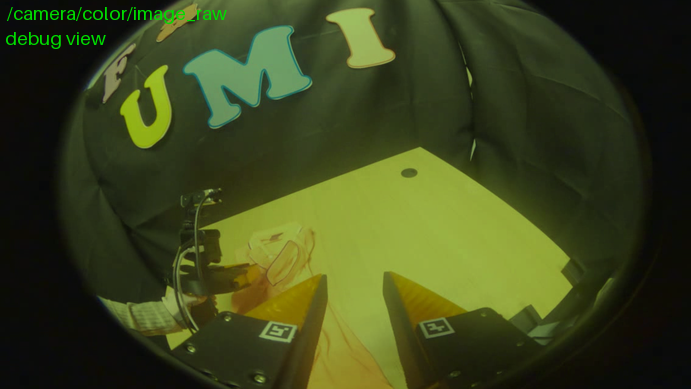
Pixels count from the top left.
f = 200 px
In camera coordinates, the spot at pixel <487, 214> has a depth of 36.0 centimeters.
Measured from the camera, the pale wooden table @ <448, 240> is 35.1 centimeters away.
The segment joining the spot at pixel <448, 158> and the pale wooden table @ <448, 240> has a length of 51.8 centimeters.
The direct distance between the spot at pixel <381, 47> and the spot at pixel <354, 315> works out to 84.9 centimeters.
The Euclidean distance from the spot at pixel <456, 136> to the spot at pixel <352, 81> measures 46.5 centimeters.
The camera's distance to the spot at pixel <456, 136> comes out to 65.9 centimeters.
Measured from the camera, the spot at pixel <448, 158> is 72.7 centimeters away.
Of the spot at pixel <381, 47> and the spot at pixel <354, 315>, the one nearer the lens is the spot at pixel <354, 315>.
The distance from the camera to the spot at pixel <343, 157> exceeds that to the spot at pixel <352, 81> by 14.5 centimeters.
